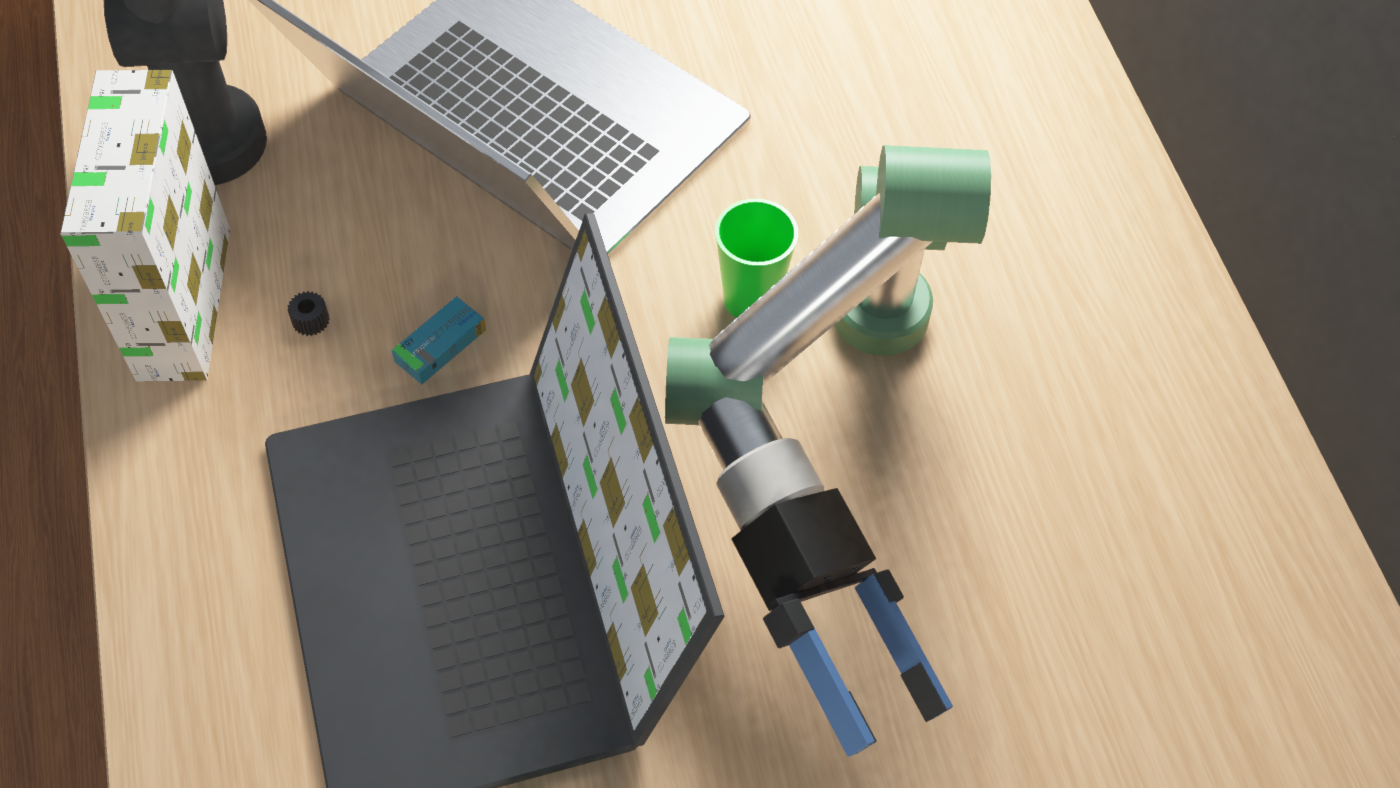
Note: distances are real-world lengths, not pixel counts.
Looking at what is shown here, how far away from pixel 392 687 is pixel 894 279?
1.751 ft

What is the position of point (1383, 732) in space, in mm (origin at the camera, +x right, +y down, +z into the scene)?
(539, 267, 1305)

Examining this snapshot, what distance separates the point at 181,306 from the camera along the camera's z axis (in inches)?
54.12

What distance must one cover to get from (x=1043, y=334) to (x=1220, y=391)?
0.532 feet

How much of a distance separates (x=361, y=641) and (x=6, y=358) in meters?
1.285

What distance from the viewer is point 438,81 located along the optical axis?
5.323 feet

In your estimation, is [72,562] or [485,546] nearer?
[485,546]

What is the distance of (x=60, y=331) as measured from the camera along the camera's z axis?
7.801 feet

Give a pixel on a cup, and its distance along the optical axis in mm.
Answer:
(753, 242), 1481 mm

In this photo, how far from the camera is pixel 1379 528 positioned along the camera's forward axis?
1.368m

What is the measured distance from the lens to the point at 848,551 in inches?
48.02

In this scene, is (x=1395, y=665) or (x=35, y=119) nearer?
(x=1395, y=665)

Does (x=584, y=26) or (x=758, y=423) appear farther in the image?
(x=584, y=26)

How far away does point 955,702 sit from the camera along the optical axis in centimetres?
131.1

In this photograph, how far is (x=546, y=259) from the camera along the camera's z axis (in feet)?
5.015

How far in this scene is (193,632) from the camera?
132.9 centimetres

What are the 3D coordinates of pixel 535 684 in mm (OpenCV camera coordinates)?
(-129, 228, 1298)

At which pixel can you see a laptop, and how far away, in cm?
(536, 107), 160.9 cm

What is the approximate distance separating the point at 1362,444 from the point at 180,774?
983 millimetres
